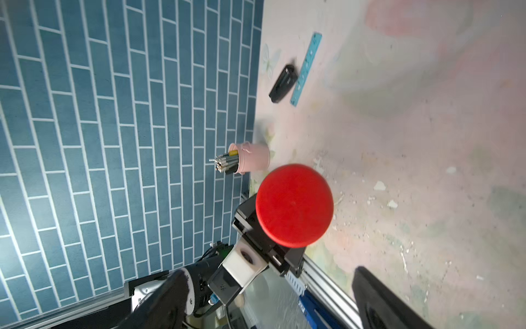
**0.91 inches forward along the gripper axis — would that still leave it short of the red cap at (295, 205)?**
yep

**How far to the left or right of where the gripper is pointing is the red cap at (295, 205)?**
0.9 inches to the right

